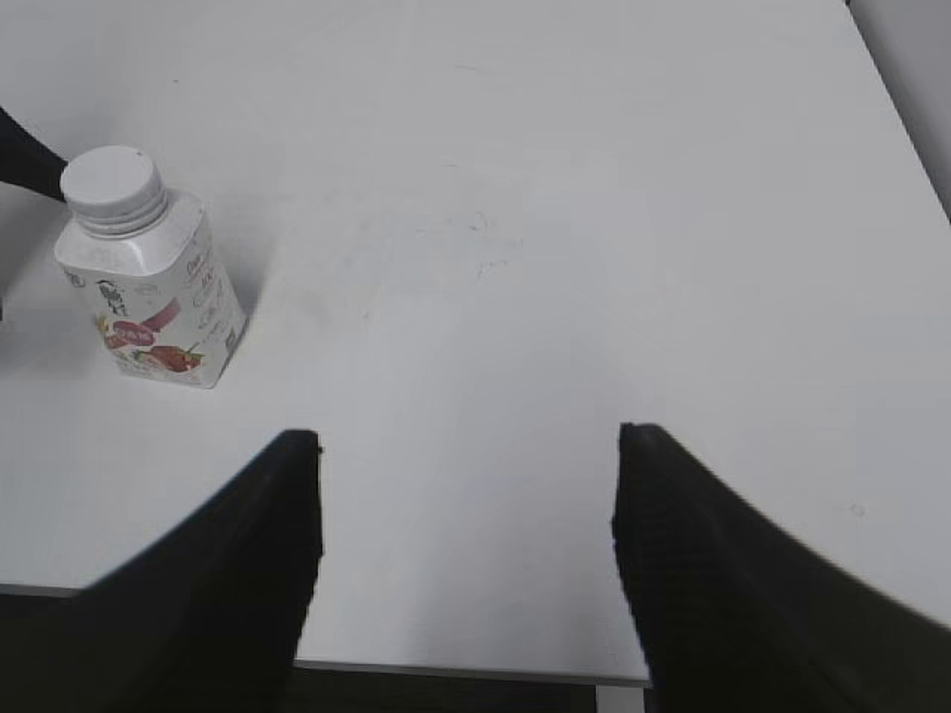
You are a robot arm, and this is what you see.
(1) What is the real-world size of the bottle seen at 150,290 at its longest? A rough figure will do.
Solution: 13 cm
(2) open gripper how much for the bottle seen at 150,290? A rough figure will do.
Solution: 6 cm
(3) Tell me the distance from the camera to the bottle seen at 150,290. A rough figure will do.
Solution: 32 cm
